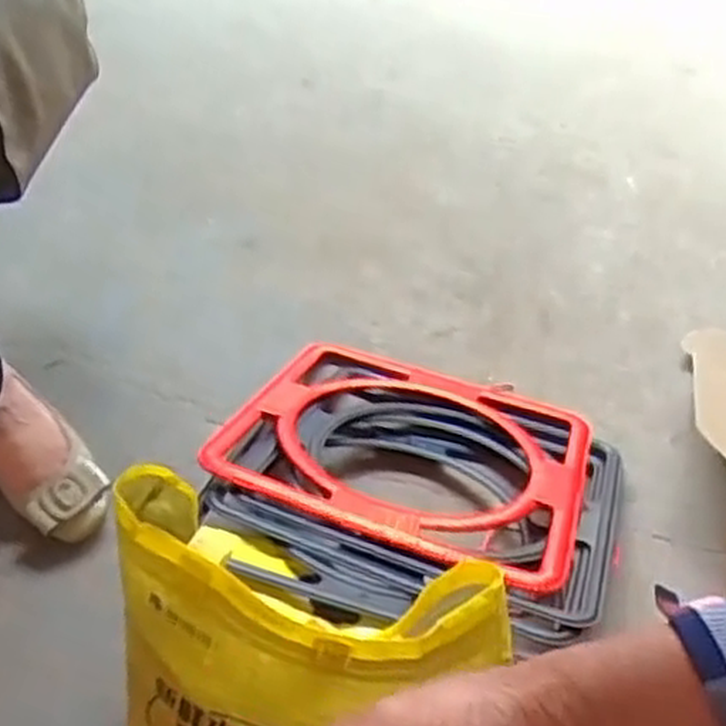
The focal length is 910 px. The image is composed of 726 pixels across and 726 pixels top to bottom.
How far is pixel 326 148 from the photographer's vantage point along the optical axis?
131.7cm

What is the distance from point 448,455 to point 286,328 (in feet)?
0.922

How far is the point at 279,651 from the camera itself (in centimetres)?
56.7

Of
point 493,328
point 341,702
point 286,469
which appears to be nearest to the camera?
point 341,702

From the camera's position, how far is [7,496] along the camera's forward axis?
88.6cm

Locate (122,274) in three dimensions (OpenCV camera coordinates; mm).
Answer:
(-302, -111, 1132)

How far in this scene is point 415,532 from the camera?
79.2cm

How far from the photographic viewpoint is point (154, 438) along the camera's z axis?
0.992m

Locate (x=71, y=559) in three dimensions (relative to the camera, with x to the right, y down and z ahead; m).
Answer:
(-0.274, 0.182, 0.870)

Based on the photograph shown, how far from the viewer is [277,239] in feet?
4.059

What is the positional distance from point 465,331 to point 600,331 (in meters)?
0.159

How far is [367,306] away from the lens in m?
1.138

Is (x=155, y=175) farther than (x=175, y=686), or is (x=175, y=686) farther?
(x=155, y=175)

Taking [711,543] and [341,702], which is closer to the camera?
[341,702]

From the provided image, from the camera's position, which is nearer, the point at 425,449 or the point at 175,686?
the point at 175,686

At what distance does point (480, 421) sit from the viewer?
1002mm

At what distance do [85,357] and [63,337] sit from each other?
3.6 cm

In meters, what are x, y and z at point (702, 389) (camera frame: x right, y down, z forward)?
(0.382, 0.028, 1.051)

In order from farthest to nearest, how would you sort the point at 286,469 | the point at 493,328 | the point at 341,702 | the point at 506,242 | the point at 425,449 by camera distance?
the point at 506,242
the point at 493,328
the point at 425,449
the point at 286,469
the point at 341,702

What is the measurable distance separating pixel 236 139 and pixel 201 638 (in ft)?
2.727

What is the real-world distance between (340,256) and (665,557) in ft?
1.849

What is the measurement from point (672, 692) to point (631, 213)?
101.2 cm

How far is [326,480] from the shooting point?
0.822 m
